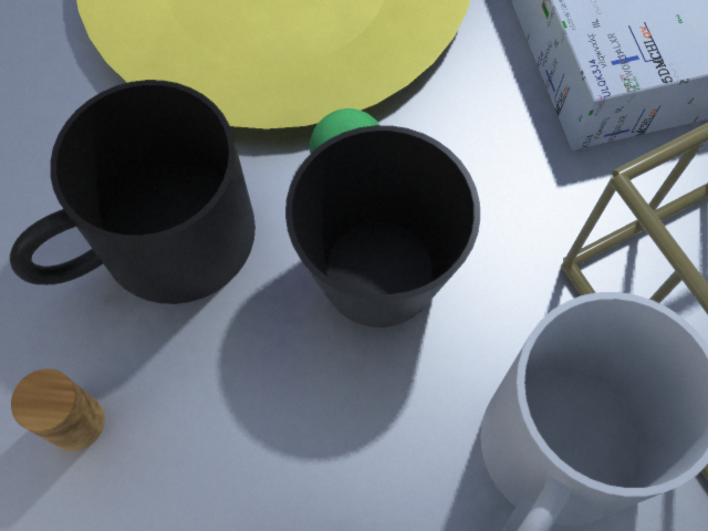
Prompt: Please report the distance between the lens and the mug at (147, 187). Give it in inches. Number only.
Response: 18.8

Prompt: Please report the distance between the lens and the cup at (382, 220). Give it in inches. Number only.
Response: 18.3

Prompt: Please report the distance between the lens and the cylinder at (58, 409). Give it in inches. Number only.
Response: 15.0

Prompt: Please report the distance between the lens and the spot at pixel (686, 422). Give it in inches. Number only.
Response: 14.0

